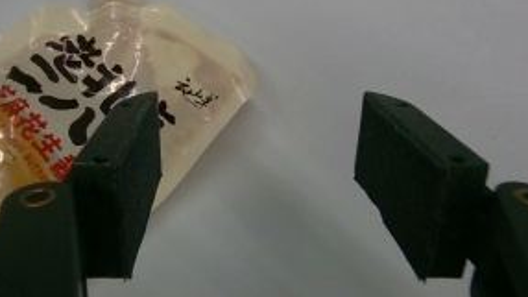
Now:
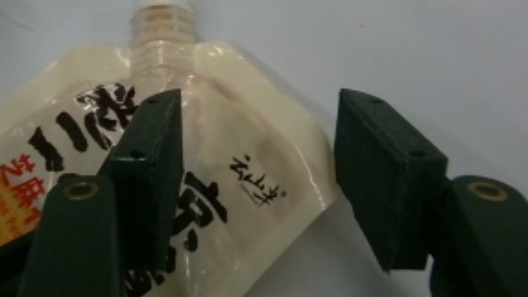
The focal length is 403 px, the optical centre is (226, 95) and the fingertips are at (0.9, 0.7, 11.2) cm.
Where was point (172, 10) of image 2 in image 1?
out of view
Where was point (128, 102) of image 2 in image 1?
[89, 48]
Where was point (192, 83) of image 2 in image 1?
[142, 35]
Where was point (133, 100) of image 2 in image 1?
[94, 46]
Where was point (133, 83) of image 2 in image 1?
[93, 34]
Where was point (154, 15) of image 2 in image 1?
out of view
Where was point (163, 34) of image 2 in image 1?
out of view
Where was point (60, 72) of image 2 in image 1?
[29, 27]
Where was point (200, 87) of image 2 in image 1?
[147, 37]
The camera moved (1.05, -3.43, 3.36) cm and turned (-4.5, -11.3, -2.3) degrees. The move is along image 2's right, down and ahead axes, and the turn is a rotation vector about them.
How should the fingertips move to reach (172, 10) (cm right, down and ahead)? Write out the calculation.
Match in image 1: out of view, so can't triangulate
Estimated depth ≈ 12.9 cm
Right of the camera = (x − centre x) × depth / focal length = (172 − 226) × 12.9 / 403 = -1.7 cm
Down from the camera = (y − centre y) × depth / focal length = (10 − 95) × 12.9 / 403 = -2.7 cm
Offset = (right, down, depth) − fingertips = (-1.7, -2.7, 12.9) − (0.9, 0.7, 11.2) = (-2.6, -3.4, 1.7) cm
Between the fingers? no
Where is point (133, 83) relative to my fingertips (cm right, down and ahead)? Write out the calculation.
Match in image 1: (93, 34)
Lens distortion: small
With the camera's turn undone = (93, 34) rotated by (4.5, 11.3, 2.3) degrees = (179, 1)
Shift in y = 1 − 83 = -82 px
Pixels from centre = 1 − 95 = -94 px
Depth = (focal length × move down − pixels from centre × move ahead) / shift = (403 × (-3.43) − (-94) × 3.36) / (-82) = (-1382.29 − (-315.84)) / (-82) = -1066.45 / (-82) = 13.0 cm
Right of the camera = (x − centre x) × depth / focal length = (133 − 226) × 13.0 / 403 = -3.0 cm
Down from the camera = (y − centre y) × depth / focal length = (83 − 95) × 13.0 / 403 = -0.4 cm
Offset = (right, down, depth) − fingertips = (-3.0, -0.4, 13.0) − (0.9, 0.7, 11.2) = (-3.9, -1.1, 1.8) cm
Between the fingers? no
